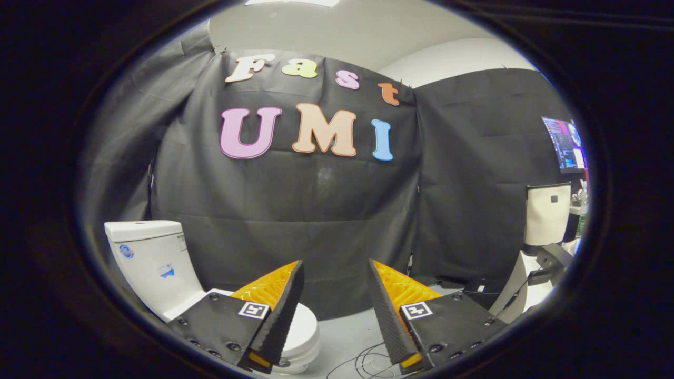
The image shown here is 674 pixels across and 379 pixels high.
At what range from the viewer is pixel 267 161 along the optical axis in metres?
0.718

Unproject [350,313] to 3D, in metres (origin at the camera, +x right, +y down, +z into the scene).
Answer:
(0.061, 0.851, 0.847)

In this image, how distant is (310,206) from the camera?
0.801 m

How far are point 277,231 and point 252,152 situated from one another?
43.1 cm

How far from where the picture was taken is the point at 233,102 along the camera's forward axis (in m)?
0.628

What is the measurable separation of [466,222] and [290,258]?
1057 mm

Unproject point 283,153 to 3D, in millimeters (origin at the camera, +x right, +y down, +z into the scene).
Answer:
(-265, -227, 742)

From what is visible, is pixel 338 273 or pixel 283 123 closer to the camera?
pixel 283 123

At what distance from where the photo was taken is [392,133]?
3.331 ft

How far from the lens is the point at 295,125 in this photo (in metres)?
0.747

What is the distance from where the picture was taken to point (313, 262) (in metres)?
0.792

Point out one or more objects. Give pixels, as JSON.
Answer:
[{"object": "closed lid", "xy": [305, 329]}, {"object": "black box", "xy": [482, 289]}, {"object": "lit monitor", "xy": [566, 145]}]

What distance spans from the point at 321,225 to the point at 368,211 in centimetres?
27.7

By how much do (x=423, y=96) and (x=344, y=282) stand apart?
68.58 inches

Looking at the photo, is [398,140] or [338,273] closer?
[338,273]

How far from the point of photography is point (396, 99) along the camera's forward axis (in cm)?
107.4

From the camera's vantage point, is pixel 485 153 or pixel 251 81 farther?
pixel 485 153

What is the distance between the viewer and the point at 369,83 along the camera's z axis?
0.968m
